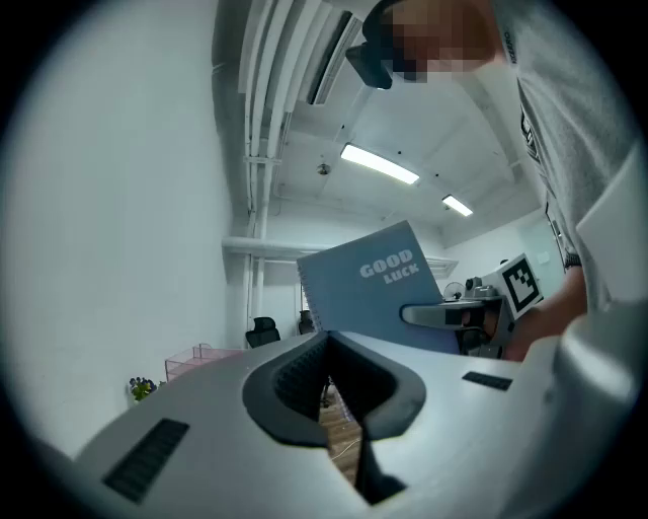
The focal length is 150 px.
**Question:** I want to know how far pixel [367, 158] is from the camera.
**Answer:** approximately 1.54m

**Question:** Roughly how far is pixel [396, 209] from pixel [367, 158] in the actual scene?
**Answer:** approximately 2.11m

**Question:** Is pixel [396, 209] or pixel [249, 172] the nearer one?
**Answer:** pixel [249, 172]

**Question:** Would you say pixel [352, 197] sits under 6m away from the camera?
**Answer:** yep

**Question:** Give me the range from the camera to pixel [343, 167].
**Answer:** approximately 2.27m

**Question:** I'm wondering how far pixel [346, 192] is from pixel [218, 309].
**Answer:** approximately 2.84m

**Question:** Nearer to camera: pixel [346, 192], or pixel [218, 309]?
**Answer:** pixel [218, 309]

